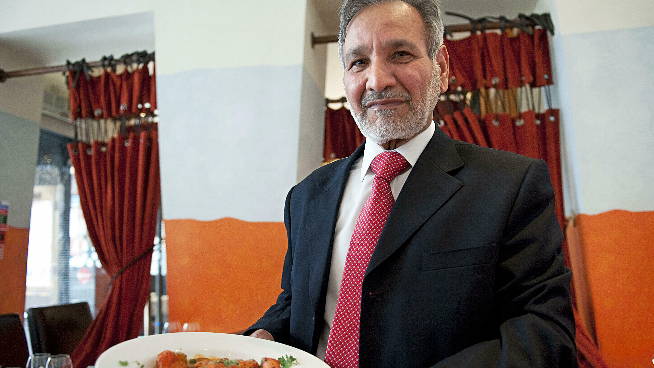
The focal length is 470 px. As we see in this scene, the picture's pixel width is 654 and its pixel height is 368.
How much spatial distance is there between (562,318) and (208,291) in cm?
228

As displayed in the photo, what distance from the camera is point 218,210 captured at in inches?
110

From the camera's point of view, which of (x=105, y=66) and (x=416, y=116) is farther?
(x=105, y=66)

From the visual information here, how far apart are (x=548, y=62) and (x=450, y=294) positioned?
2331 millimetres

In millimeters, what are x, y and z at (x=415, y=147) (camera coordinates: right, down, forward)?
(198, -82, 1044)

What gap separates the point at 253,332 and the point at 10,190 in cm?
332

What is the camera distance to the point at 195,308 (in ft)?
9.08

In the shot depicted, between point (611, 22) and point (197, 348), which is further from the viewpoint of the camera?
point (611, 22)

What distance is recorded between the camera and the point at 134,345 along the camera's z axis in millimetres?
833

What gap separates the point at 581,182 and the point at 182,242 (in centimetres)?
223

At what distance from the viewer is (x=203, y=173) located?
2831mm

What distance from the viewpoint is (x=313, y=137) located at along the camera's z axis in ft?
9.81

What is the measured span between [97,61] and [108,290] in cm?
163

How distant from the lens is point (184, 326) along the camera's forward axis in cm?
275

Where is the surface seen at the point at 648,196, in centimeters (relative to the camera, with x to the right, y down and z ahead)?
(157, 6, 224)

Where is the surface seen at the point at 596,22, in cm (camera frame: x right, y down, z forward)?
(139, -83, 239)

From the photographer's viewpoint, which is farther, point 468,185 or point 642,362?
point 642,362

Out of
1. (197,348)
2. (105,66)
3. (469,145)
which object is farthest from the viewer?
(105,66)

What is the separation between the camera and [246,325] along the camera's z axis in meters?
2.63

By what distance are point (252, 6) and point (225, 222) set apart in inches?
51.1

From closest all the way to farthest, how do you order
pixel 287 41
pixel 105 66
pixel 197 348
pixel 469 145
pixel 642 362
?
pixel 197 348, pixel 469 145, pixel 642 362, pixel 287 41, pixel 105 66

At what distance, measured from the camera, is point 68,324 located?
2.94 metres

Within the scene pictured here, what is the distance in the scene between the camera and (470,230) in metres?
0.88
